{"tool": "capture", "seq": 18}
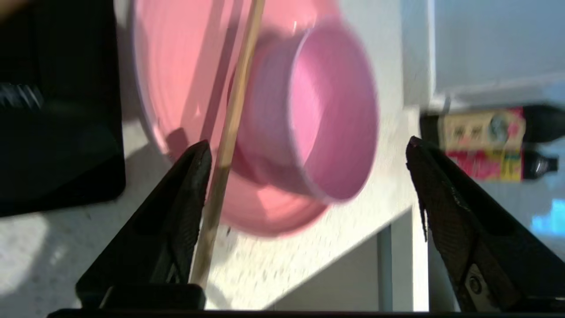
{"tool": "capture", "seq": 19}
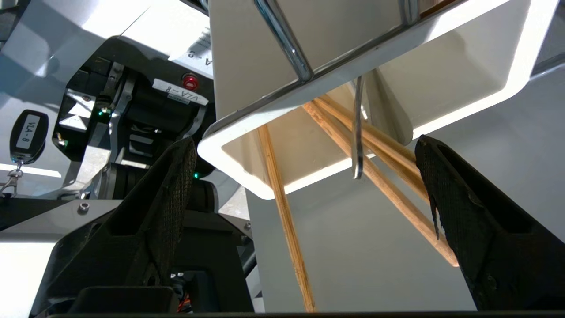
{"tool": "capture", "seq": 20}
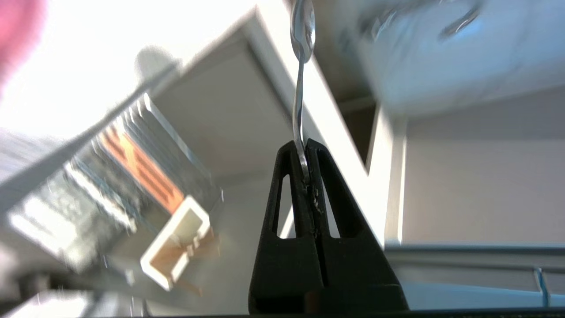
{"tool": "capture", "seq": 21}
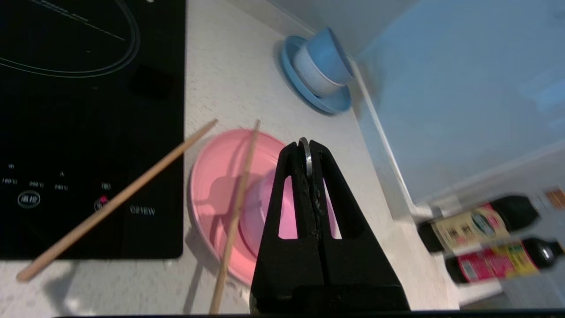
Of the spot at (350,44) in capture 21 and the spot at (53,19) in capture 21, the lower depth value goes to the spot at (53,19) in capture 21.
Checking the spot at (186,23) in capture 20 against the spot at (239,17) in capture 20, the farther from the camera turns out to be the spot at (239,17) in capture 20.
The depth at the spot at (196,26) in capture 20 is 35 cm.
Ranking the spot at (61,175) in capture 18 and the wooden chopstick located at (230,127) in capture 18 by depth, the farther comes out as the wooden chopstick located at (230,127) in capture 18.
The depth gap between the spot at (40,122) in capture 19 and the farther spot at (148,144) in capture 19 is 32 cm.
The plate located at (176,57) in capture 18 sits 14 cm from the camera.
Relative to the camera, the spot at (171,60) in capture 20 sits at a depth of 33 cm.
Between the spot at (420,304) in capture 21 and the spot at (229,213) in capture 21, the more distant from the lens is the spot at (420,304) in capture 21.
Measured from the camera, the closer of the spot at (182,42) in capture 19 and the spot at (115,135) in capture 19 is the spot at (182,42) in capture 19.
